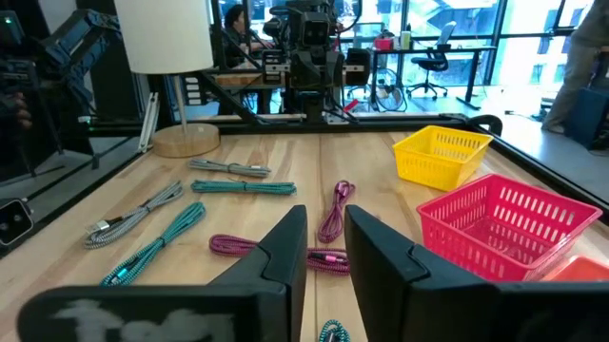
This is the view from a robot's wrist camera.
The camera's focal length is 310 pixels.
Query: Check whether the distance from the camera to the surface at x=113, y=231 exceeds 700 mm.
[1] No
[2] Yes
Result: 1
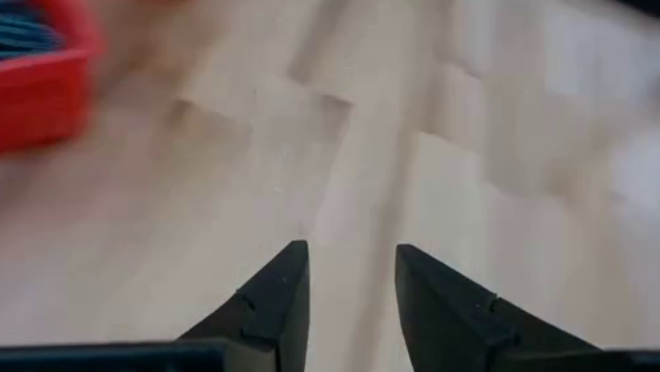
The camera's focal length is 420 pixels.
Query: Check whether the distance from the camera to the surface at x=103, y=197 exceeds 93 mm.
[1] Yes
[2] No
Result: 1
